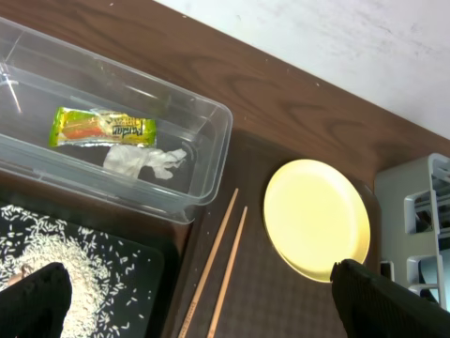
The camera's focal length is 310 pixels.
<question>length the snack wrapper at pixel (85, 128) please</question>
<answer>Around 5.2 inches.</answer>
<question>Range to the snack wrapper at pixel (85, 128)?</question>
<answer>Around 15.8 inches.</answer>
